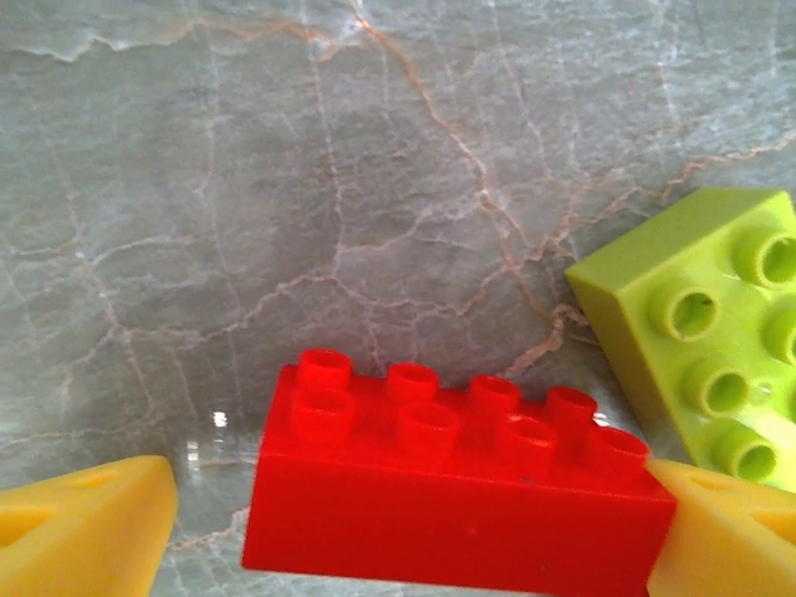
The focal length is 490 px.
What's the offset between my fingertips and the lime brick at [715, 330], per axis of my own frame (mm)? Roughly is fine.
That's 53mm right, 32mm up and 3mm forward.

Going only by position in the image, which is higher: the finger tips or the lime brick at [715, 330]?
In the image, the lime brick at [715, 330] appears higher than the finger tips.

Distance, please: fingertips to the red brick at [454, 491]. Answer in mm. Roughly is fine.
Around 27mm, I'd say.

